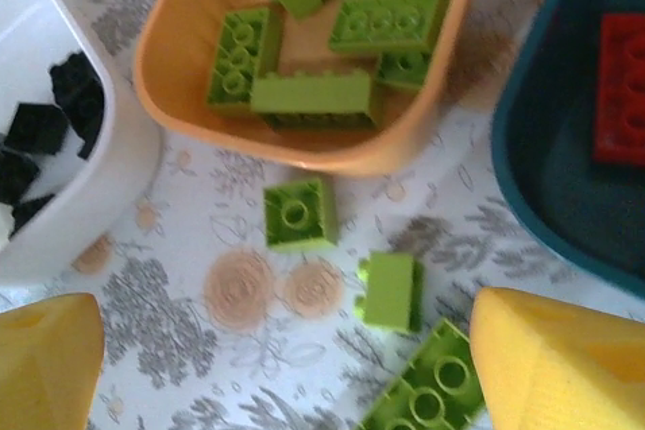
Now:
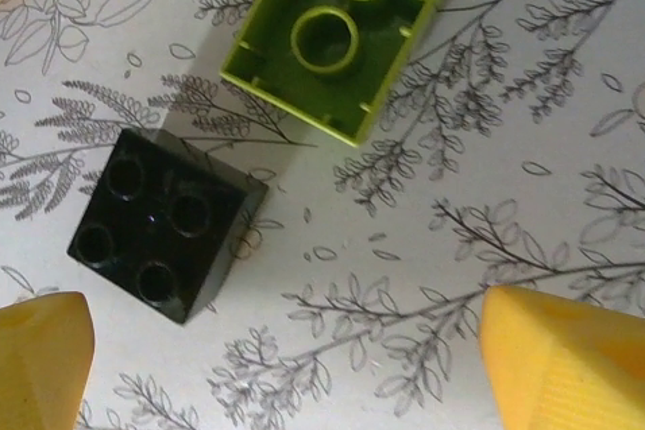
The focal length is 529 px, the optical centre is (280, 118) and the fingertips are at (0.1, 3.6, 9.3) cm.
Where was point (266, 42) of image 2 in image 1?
[372, 426]
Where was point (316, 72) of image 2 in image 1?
out of view
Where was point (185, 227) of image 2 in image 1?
out of view
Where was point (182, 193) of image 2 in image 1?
out of view
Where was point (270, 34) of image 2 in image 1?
[374, 422]
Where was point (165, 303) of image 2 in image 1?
out of view
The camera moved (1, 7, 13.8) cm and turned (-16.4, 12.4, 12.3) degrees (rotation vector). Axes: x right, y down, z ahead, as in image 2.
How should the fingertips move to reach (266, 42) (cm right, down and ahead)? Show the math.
Same point in image 1: (372, 426)
Lens distortion: small
Corrected for the turn = (372, 426) rotated by (16.4, -12.4, -12.3) degrees = (293, 233)
Disparity in y = 233 − 42 = 191 px
Pixels from centre = 233 − 118 = 115 px
Depth = (focal length × move down − pixels from centre × move ahead) / disparity = (529 × 7 − 115 × 13.8) / 191 = (3703 − 1587) / 191 = 2116 / 191 = 11.1 cm
Right of the camera = (x − centre x) × depth / focal length = (266 − 280) × 11.1 / 529 = -0.3 cm
Down from the camera = (y − centre y) × depth / focal length = (42 − 118) × 11.1 / 529 = -1.6 cm
From the fingertips = (right, down, depth) − fingertips = (-0.3, -1.6, 11.1) − (0.1, 3.6, 9.3) = (-0.4, -5.2, 1.8) cm
Is that point where the fingertips would close? no
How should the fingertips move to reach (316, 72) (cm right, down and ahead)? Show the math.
Same point in image 1: out of view, so can't triangulate
Depth ≈ 10.2 cm
Right of the camera = (x − centre x) × depth / focal length = (316 − 280) × 10.2 / 529 = 0.7 cm
Down from the camera = (y − centre y) × depth / focal length = (72 − 118) × 10.2 / 529 = -0.9 cm
From the fingertips = (right, down, depth) − fingertips = (0.7, -0.9, 10.2) − (0.1, 3.6, 9.3) = (0.6, -4.5, 0.9) cm
Is that point where the fingertips would close? no
